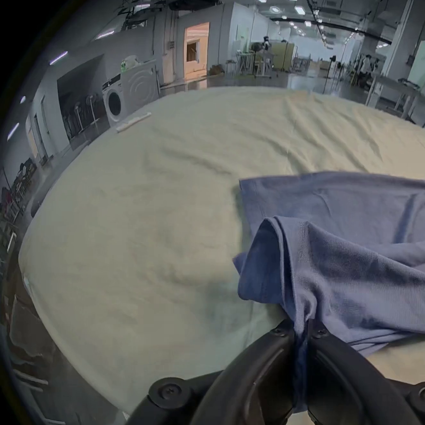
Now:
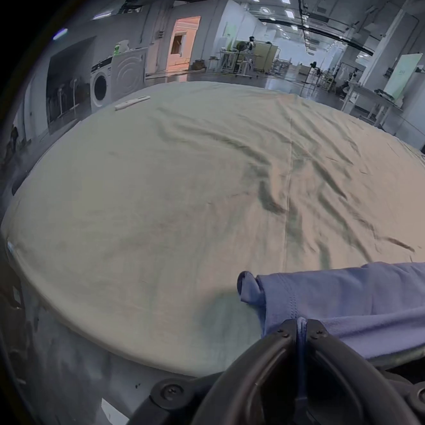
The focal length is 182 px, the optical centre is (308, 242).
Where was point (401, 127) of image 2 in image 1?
out of view
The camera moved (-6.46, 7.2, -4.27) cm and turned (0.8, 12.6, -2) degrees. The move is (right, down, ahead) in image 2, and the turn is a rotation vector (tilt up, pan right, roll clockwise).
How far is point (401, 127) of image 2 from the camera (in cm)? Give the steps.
Match in image 1: out of view, so can't triangulate
Depth ≈ 289.5 cm
